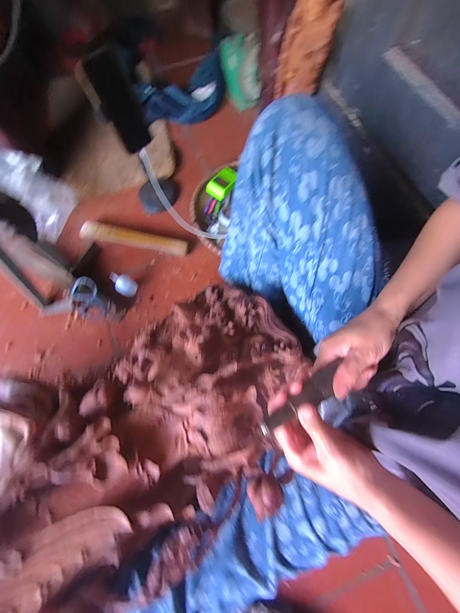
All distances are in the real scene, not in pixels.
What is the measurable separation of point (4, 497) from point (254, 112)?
103.1cm

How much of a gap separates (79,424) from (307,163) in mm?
511

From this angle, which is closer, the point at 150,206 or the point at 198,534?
the point at 198,534

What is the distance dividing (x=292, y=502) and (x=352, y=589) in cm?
30.5

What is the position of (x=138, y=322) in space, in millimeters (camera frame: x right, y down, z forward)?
(-232, 39, 609)

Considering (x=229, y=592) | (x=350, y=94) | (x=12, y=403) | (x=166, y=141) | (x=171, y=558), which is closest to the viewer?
(x=171, y=558)

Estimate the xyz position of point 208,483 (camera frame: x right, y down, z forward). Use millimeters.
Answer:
(-31, 248, 337)

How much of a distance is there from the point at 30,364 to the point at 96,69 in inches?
24.73

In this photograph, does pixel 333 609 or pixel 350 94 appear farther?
pixel 350 94

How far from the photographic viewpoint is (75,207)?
27.32 inches

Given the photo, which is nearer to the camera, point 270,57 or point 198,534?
point 198,534

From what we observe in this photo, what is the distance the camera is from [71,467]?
0.312 meters

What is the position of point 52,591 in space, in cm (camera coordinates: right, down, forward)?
(-20.2, 32.4, 27.4)

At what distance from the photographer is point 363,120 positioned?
0.585 meters

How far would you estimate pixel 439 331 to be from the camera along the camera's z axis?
0.670 feet

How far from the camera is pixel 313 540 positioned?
0.345m

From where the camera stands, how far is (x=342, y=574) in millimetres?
471

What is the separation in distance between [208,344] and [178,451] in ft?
0.512

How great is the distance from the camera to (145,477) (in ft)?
1.052

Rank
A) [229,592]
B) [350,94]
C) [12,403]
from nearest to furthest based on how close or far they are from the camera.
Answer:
[229,592]
[12,403]
[350,94]

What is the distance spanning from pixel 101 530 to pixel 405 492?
345mm

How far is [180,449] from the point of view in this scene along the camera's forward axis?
34.3 cm

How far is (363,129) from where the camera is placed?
0.586 metres
